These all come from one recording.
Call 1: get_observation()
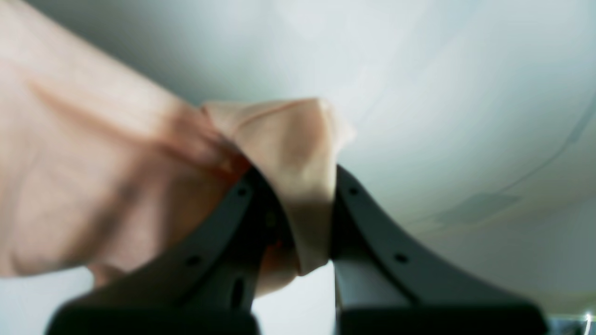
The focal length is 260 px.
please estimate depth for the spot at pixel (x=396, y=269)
Roughly 2.1 in.
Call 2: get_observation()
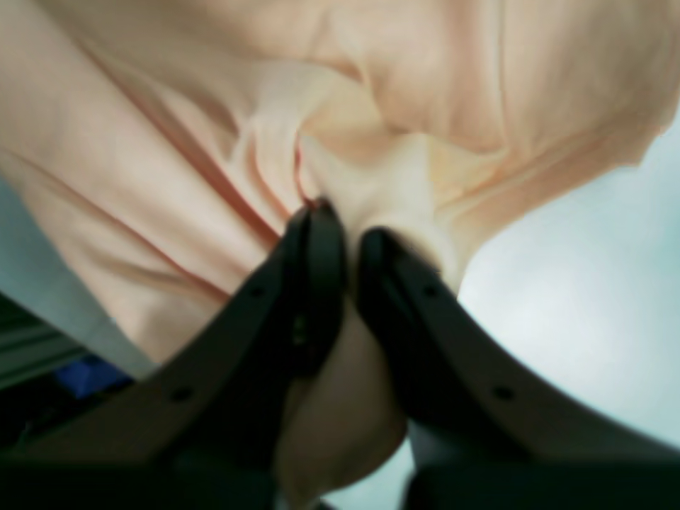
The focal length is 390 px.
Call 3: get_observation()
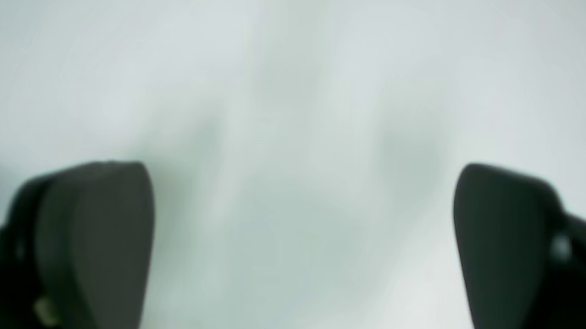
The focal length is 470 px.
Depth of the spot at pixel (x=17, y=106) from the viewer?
Estimated at 10.7 in.
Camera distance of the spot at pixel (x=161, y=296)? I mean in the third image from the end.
About 1.9 in.
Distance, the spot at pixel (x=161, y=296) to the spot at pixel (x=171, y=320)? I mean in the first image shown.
About 0.5 in apart.
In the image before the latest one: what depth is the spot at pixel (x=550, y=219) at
8.2 in from the camera.
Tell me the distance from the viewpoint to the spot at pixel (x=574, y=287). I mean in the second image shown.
8.3 in or so.
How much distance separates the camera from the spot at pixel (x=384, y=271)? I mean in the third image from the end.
About 2.2 in.
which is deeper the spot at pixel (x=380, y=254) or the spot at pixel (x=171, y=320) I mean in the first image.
That would be the spot at pixel (x=380, y=254).
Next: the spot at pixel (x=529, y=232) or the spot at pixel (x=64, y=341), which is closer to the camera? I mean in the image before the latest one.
Looks like the spot at pixel (x=529, y=232).
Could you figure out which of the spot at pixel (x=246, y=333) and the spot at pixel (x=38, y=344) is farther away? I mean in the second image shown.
the spot at pixel (x=38, y=344)
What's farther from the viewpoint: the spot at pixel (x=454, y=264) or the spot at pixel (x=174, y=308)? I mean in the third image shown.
The spot at pixel (x=454, y=264).
